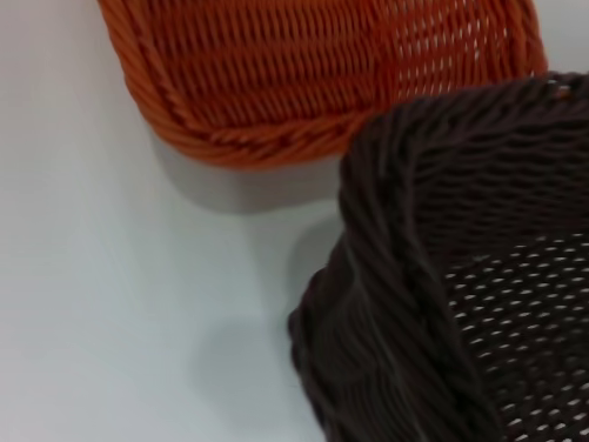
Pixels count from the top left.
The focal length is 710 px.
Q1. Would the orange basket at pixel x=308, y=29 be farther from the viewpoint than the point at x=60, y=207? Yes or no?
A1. yes

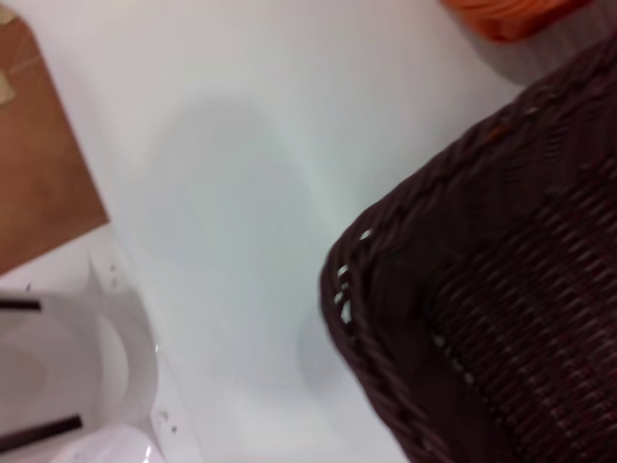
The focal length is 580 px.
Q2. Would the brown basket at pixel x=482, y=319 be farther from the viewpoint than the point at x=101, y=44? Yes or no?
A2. no

